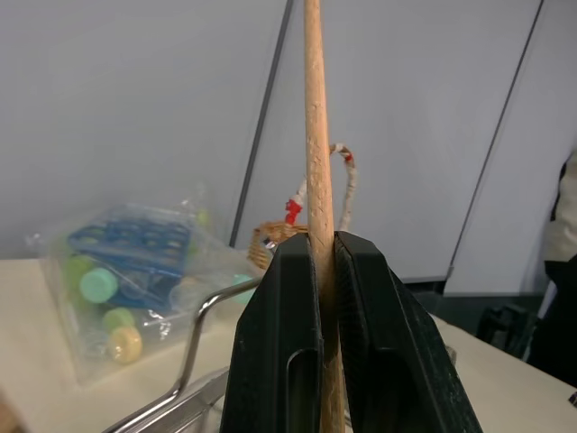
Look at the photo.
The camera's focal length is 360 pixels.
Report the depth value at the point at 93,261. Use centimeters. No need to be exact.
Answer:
Estimated at 41 cm.
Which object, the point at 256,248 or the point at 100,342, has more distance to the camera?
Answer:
The point at 256,248 is further.
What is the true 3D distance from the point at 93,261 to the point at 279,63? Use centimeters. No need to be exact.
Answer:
Approximately 73 cm.
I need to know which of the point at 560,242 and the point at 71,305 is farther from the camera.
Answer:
The point at 560,242 sits farther back.
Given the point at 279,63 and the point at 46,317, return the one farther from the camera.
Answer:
The point at 279,63 is deeper.
